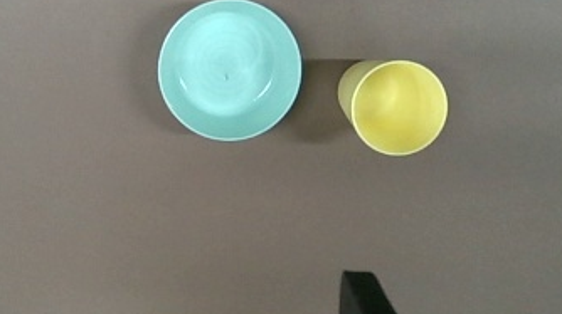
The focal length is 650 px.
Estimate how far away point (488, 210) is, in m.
0.614
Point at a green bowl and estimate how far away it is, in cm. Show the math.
Position in the image: (229, 66)
Edges: (159, 69), (302, 69)
Size in pixels = 302 - 159 = 143 px
Physical size ~ 12.3 cm
Depth = focal length * physical size / size in pixels = 650 * 12.3 / 143 = 55.9 cm
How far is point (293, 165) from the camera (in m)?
0.602
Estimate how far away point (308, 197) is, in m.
0.606
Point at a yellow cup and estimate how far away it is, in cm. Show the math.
Position in the image: (394, 103)
Edges: (392, 61), (392, 155)
Size in pixels = 155 - 61 = 94 px
Physical size ~ 8.0 cm
Depth = focal length * physical size / size in pixels = 650 * 8.0 / 94 = 55.3 cm
